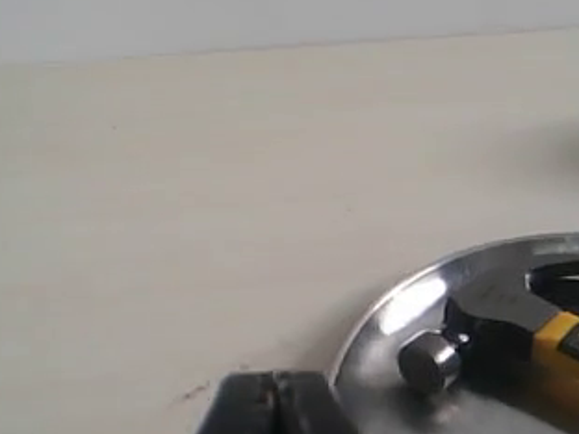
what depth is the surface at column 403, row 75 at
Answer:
approximately 65.8 centimetres
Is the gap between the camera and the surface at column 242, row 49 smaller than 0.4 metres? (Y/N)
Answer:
N
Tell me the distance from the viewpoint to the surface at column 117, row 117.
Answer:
approximately 61.4 centimetres
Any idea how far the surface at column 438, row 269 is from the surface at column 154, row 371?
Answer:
approximately 14.0 centimetres
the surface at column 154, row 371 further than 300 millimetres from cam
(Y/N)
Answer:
Y
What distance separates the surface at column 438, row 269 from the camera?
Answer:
approximately 43.2 centimetres
